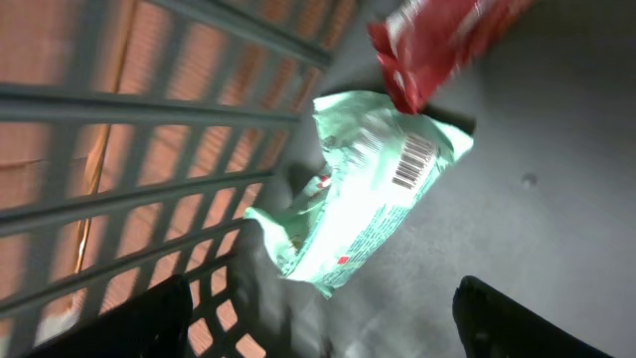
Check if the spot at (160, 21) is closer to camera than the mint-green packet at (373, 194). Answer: Yes
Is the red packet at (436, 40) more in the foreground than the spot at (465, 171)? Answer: Yes
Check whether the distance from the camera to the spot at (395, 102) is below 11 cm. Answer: No
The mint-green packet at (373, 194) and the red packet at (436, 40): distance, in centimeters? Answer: 7.5 cm
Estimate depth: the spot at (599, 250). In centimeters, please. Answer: 15.4 cm
